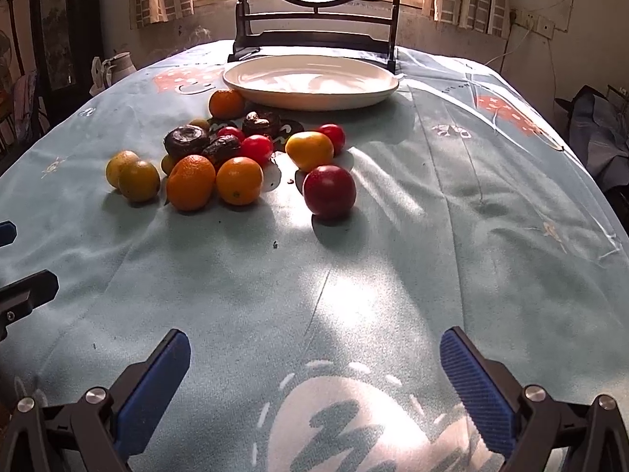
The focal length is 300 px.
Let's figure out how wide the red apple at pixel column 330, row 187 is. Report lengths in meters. 0.039
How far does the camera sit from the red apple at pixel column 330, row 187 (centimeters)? 20.8
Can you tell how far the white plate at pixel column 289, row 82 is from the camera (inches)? 16.7
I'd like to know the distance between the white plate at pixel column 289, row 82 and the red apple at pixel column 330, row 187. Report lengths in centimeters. 31.0
